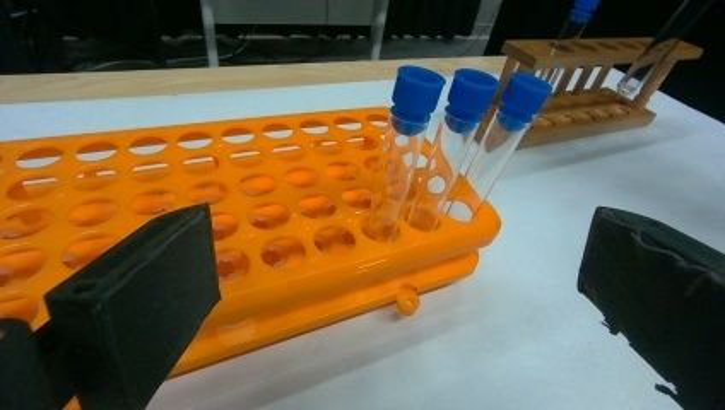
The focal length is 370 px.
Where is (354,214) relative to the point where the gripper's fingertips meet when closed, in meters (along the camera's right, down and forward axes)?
(-0.013, -0.004, 0.060)

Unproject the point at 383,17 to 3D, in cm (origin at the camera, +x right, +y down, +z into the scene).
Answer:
(9.7, -86.6, 170.2)

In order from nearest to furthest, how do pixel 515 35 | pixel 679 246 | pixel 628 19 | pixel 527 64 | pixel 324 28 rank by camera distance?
pixel 679 246
pixel 527 64
pixel 628 19
pixel 515 35
pixel 324 28

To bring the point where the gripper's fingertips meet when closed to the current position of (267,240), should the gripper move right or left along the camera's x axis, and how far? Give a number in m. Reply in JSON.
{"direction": "left", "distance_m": 0.049}

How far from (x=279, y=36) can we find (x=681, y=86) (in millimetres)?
1837

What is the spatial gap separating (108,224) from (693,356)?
7.13 inches

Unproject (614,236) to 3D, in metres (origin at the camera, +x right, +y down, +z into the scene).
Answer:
(0.051, 0.006, 0.075)

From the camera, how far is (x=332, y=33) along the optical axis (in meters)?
2.155

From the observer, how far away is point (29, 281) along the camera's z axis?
4.99 inches

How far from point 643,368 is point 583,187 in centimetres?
15.8

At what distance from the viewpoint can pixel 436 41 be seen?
246.4 cm

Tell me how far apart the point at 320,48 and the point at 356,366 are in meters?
2.124

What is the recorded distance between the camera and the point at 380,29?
173.6 cm

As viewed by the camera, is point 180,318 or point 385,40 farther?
point 385,40

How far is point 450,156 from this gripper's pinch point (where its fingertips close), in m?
0.053

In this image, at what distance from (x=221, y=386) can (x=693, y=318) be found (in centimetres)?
15.9

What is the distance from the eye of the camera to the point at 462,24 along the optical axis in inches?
98.66

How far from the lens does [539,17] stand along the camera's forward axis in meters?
1.260

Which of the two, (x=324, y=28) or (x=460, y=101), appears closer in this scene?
(x=460, y=101)

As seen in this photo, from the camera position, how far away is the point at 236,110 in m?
0.318

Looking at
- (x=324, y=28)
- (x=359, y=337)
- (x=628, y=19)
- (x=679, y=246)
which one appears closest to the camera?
(x=679, y=246)

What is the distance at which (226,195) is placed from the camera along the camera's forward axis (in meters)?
0.172

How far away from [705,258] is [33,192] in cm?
22.5

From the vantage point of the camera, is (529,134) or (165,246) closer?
(165,246)

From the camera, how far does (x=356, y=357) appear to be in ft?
0.568

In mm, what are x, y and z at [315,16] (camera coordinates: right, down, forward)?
(-210, -845, 1645)

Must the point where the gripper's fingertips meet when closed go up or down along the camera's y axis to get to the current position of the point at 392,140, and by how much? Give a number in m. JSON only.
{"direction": "up", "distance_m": 0.032}
